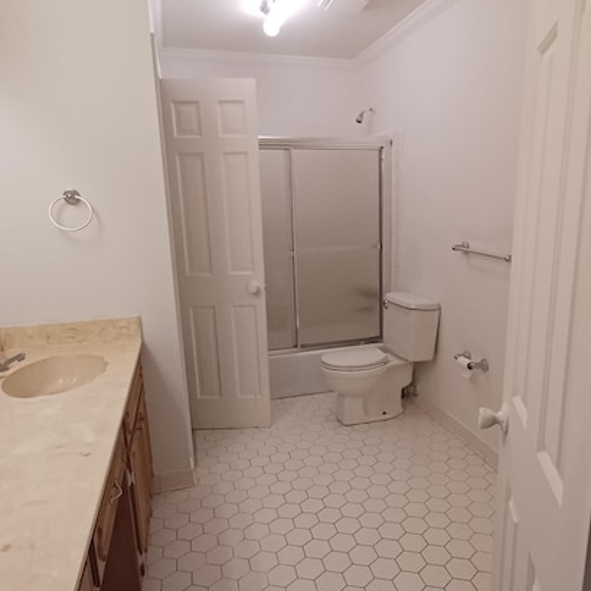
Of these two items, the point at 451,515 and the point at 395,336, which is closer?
the point at 451,515

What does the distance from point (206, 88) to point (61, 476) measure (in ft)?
7.52

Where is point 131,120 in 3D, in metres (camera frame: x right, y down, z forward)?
(-0.67, -0.73, 2.26)

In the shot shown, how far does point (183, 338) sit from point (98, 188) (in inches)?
41.9

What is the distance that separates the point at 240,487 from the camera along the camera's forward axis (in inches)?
100

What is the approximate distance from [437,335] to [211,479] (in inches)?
62.8

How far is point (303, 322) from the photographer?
12.5 ft

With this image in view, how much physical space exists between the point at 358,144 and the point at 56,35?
2.07 m

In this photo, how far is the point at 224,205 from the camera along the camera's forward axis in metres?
3.00

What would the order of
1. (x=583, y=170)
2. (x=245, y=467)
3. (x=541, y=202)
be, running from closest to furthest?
1. (x=583, y=170)
2. (x=541, y=202)
3. (x=245, y=467)

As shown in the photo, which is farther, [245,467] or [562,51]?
[245,467]

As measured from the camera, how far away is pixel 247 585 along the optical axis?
187cm

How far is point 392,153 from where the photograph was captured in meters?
3.60

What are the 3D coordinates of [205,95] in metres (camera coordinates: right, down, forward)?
(-0.48, -1.08, 2.91)

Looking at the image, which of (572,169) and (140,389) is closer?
(572,169)

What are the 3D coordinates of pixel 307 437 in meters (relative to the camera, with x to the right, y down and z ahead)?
(0.08, 0.87, 3.04)

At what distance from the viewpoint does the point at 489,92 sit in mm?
2482

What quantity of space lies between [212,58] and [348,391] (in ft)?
8.61

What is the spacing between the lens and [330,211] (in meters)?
3.76

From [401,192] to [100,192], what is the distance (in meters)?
2.01

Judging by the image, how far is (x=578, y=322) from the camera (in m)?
0.63

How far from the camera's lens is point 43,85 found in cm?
219

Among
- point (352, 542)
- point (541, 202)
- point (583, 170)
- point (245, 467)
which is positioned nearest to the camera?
point (583, 170)
